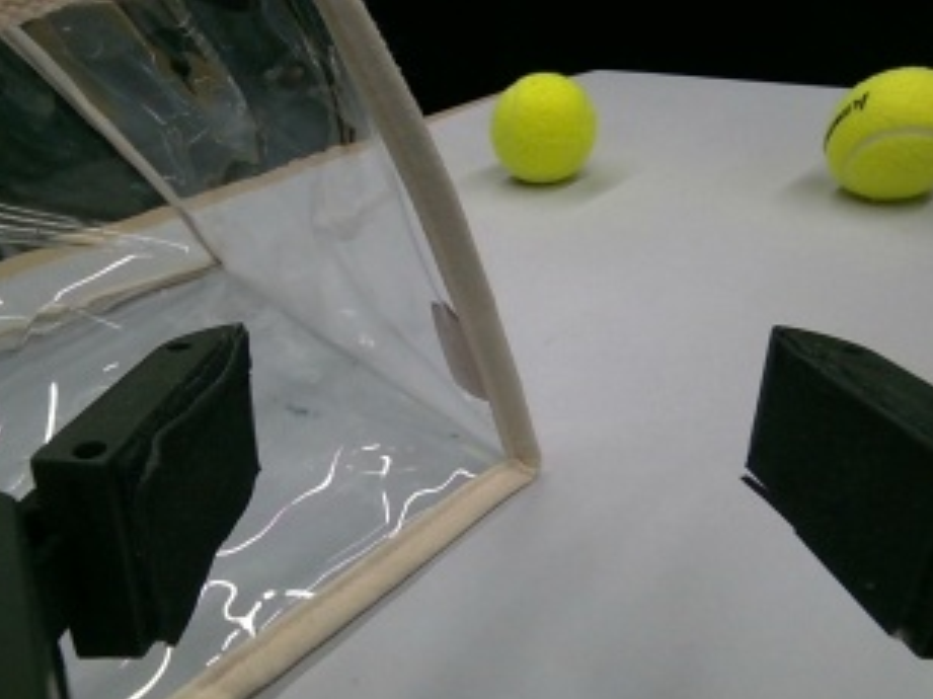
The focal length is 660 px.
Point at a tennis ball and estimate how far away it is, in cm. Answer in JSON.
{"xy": [904, 120], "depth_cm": 32.1}
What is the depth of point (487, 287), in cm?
14.7
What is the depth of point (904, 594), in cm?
7.3
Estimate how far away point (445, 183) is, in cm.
11.6
